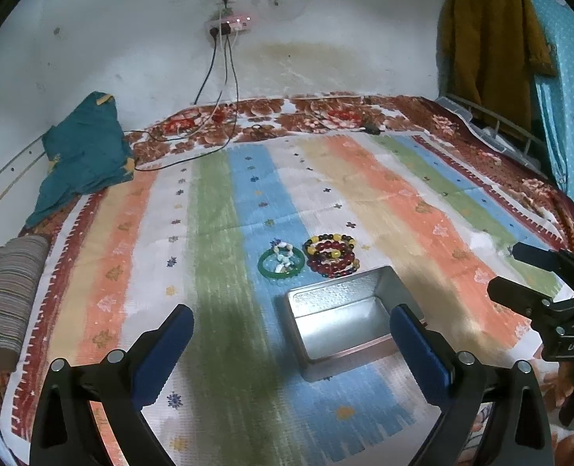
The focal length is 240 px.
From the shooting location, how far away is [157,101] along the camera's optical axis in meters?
0.82

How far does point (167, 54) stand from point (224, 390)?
1112 millimetres

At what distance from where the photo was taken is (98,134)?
663 millimetres

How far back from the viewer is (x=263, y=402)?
216 mm

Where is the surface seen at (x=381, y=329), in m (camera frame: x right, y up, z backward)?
(0.125, -0.127, -0.283)

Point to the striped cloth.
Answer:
[405, 208]

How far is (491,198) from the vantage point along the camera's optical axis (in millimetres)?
521

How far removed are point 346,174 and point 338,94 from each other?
0.67 meters

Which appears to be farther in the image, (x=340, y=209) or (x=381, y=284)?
(x=340, y=209)

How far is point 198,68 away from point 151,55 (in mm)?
227

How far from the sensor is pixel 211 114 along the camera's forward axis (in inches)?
35.20

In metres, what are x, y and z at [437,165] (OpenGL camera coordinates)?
(0.493, 0.226, -0.662)

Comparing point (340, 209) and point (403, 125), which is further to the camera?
point (403, 125)

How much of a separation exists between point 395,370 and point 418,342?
21.2cm

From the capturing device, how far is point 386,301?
0.30 metres

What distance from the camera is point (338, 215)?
45.7cm

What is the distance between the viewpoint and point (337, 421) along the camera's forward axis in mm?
190

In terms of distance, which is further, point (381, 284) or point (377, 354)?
point (381, 284)
